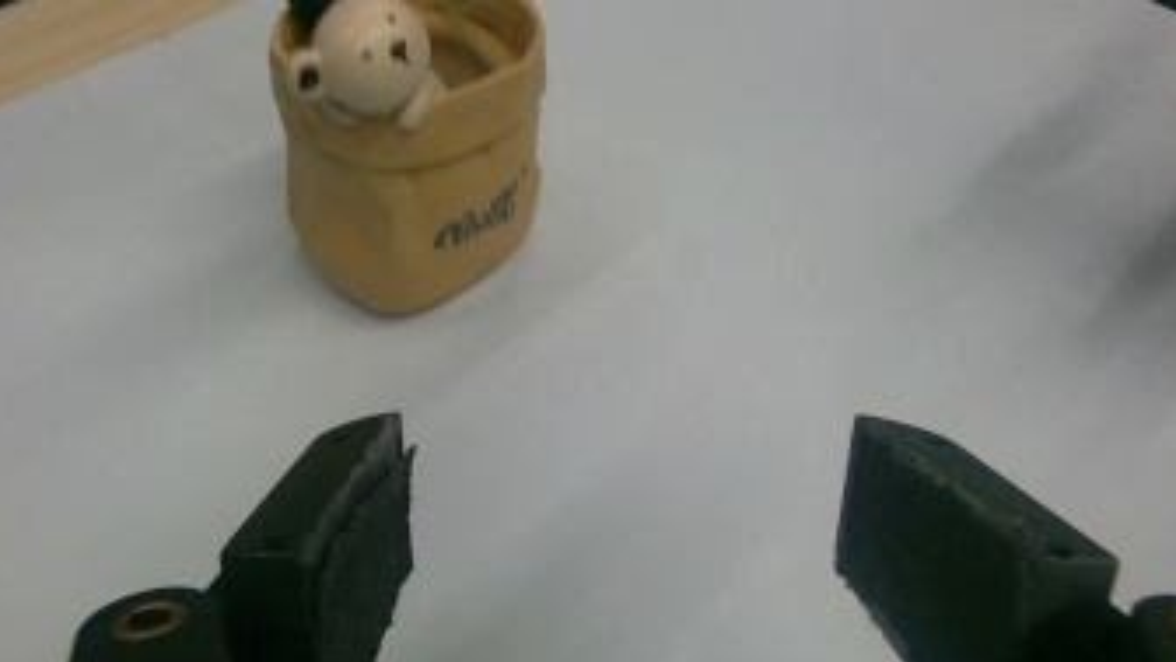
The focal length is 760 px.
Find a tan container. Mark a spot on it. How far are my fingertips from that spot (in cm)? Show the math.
Where the fingertips would meet: at (625, 471), depth ≈ 11.4 cm
Tan container: at (407, 201), depth ≈ 21.5 cm
Ahead = object depth − fingertip depth = 21.5 − 11.4 = 10.1 cm
Right of the fingertips ≈ -5.3 cm
Down from the fingertips ≈ -7.0 cm
Total distance = √(ahead² + right² + down²) = √(10.1² + (-5.3)² + (-7.0)²) = 13.4 cm
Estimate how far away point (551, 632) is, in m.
0.205
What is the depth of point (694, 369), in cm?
25.5
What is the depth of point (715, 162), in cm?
31.1
